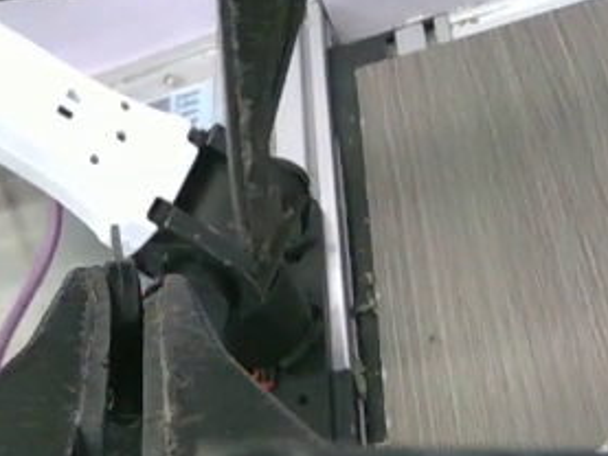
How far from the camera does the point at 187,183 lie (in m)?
0.464

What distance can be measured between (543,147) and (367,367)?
174mm

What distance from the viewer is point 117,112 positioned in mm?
460

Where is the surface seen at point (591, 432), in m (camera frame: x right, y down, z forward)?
(0.133, 0.096, 0.484)

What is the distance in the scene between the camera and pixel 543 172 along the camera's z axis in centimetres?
59.1

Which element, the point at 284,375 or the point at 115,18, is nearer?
the point at 284,375

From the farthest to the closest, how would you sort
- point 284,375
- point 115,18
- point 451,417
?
point 115,18 → point 284,375 → point 451,417

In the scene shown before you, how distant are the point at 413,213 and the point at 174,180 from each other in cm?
19.3

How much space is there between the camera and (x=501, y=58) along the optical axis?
660 millimetres

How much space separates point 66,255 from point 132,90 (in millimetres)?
168

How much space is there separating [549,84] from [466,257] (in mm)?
138

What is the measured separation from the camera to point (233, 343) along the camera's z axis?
525mm

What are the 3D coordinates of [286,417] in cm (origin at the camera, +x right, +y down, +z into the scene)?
(-0.2, 1.8, 9.0)

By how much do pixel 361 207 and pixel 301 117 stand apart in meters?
0.103

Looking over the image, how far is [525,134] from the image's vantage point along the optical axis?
0.613 metres

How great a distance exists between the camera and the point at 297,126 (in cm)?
68.9

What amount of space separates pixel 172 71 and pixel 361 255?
27.1 centimetres

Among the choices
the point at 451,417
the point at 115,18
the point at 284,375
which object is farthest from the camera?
the point at 115,18

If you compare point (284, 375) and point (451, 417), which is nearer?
point (451, 417)

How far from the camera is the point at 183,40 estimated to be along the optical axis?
0.793 metres

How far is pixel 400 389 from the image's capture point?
0.533 m

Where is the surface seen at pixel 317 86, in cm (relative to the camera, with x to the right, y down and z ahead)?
(0.8, -10.5, 70.8)

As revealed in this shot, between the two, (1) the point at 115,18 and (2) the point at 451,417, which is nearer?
(2) the point at 451,417
